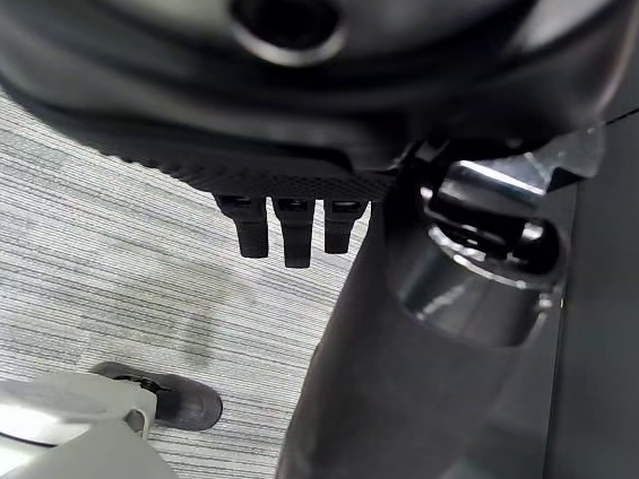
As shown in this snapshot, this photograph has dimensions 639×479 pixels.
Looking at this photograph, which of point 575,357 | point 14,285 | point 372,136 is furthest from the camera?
point 575,357

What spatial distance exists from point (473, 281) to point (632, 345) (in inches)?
27.33

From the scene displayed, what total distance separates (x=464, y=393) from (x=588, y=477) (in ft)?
2.310

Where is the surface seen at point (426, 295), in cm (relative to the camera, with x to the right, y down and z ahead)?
(2.2, 1.1, 6.7)

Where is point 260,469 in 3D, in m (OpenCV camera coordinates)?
(-0.101, 0.397, 0.580)

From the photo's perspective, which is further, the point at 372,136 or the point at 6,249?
the point at 6,249

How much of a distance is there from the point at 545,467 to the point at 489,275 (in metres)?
0.769

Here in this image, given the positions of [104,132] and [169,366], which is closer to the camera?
[104,132]

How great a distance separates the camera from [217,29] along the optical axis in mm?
47

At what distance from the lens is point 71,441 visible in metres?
0.203

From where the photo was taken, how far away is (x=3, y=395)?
252 mm

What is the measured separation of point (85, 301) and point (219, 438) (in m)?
0.304

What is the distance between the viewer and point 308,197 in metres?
0.091

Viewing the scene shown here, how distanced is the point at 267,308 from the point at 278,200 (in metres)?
0.535

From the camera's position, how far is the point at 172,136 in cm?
6.4

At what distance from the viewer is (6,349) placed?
0.498m

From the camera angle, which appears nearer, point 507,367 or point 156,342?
point 507,367

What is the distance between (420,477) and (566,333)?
732mm

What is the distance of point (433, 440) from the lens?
3.00 inches

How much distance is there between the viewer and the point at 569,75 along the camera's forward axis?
4.7cm

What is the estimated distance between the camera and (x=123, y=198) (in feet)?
1.896

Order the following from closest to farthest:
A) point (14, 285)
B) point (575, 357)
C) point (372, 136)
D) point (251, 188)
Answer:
1. point (372, 136)
2. point (251, 188)
3. point (14, 285)
4. point (575, 357)

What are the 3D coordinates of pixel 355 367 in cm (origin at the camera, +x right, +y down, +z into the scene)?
(0.9, 3.1, 8.1)
